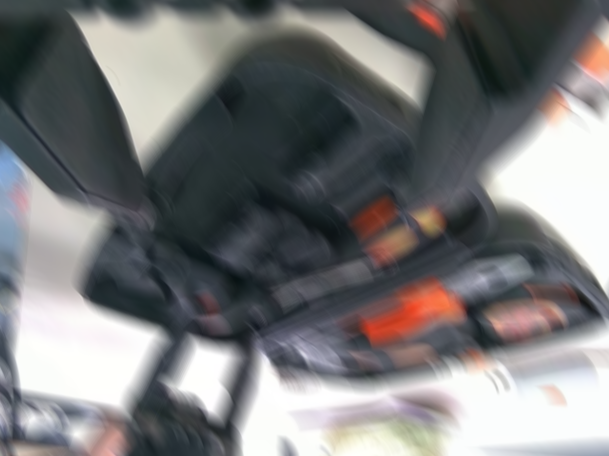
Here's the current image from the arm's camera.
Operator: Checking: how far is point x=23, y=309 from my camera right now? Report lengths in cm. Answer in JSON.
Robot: {"estimate_cm": 34.6}
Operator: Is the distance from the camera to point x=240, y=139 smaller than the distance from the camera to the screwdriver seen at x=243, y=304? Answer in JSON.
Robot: {"estimate": true}
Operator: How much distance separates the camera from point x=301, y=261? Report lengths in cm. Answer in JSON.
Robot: {"estimate_cm": 21.6}
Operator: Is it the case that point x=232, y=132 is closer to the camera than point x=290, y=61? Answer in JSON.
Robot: {"estimate": false}
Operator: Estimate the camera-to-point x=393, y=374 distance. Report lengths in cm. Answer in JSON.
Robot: {"estimate_cm": 34.8}
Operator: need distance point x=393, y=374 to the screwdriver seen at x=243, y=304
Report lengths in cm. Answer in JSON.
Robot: {"estimate_cm": 18.3}
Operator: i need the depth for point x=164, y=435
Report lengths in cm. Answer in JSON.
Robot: {"estimate_cm": 22.6}
